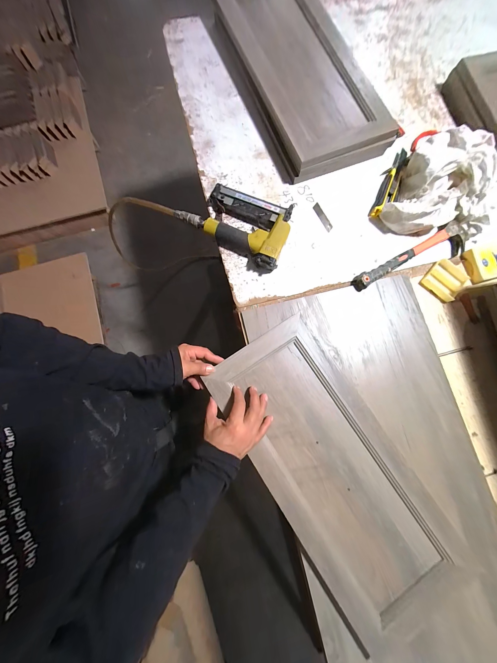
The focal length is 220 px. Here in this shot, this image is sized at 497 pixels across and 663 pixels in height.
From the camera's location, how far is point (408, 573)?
377 millimetres

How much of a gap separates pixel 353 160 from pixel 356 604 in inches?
33.92

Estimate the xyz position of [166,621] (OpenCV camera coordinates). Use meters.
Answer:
(-0.297, 1.048, 0.800)

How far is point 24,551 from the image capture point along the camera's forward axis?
0.156 m

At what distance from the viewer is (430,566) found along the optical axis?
37.5 centimetres

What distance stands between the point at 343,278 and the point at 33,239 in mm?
1626

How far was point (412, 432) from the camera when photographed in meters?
0.414

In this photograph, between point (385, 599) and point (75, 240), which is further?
point (75, 240)

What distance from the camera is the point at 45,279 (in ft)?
3.616

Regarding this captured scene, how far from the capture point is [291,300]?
46.6 centimetres

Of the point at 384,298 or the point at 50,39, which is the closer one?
the point at 384,298

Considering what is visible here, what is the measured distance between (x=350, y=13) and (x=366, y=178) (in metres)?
0.533

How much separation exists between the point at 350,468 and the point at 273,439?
0.148 meters

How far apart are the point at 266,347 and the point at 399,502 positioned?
14.33 inches

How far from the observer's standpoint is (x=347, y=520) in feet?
1.276

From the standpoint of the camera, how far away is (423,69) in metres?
0.580

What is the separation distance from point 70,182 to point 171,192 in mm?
543

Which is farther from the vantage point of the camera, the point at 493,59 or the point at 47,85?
the point at 47,85

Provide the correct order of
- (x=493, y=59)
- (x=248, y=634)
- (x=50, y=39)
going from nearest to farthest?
1. (x=493, y=59)
2. (x=248, y=634)
3. (x=50, y=39)

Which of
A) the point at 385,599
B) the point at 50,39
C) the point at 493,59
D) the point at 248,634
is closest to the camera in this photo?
the point at 385,599

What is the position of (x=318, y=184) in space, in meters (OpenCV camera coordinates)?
(0.163, -0.343, 0.517)

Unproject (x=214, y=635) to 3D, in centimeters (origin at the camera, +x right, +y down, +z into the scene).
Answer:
(-15.6, 140.6, 102.2)

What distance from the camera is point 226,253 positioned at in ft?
1.582
